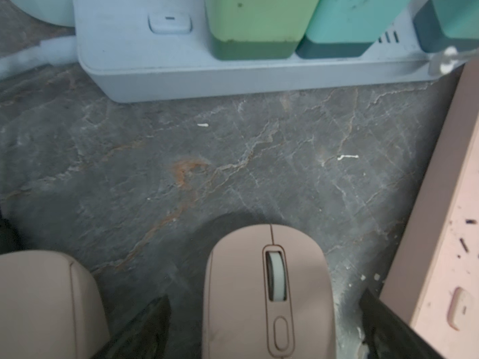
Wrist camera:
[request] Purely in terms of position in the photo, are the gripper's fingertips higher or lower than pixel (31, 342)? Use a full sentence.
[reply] In the photo, the gripper's fingertips appear higher than pixel (31, 342).
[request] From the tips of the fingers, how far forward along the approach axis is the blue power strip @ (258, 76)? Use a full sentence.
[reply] Moving straight along its axis, the tool tip reaches the level of the blue power strip @ (258, 76) after 66mm.
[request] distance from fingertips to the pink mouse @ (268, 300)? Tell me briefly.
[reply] The pink mouse @ (268, 300) lies roughly 7mm from the fingertips.
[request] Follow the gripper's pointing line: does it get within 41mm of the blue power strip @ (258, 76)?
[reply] No
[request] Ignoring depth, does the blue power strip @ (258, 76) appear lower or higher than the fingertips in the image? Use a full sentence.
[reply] The blue power strip @ (258, 76) is higher in the image.
